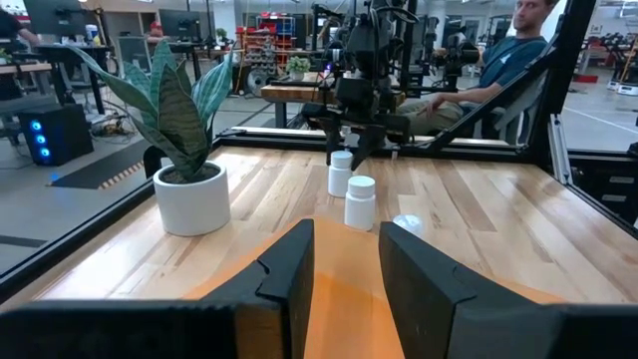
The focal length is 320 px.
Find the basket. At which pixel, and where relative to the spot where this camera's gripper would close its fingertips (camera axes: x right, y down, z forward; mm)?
(343, 298), offset (13, 102, 225)

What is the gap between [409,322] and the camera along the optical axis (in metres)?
0.08

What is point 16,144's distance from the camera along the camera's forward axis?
322.3cm

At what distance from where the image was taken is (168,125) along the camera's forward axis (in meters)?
0.37

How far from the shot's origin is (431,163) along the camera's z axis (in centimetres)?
72.1

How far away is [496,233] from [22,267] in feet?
1.91

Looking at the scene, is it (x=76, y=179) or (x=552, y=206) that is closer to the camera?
(x=552, y=206)

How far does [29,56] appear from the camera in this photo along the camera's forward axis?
3179mm

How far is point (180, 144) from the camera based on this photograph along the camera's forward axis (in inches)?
15.65

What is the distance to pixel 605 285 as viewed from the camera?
0.36m

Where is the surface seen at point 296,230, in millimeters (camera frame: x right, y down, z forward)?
(-7, 15, 98)

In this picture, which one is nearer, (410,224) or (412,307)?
(412,307)

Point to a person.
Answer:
[513,55]

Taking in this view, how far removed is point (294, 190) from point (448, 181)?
29.6cm

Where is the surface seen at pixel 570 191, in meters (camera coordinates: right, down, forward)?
(0.464, 0.019, 0.594)

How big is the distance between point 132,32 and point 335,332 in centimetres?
519.3

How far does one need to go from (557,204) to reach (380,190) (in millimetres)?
298

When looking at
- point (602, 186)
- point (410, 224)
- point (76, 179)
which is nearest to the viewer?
point (410, 224)

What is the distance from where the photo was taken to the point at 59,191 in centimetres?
240.2
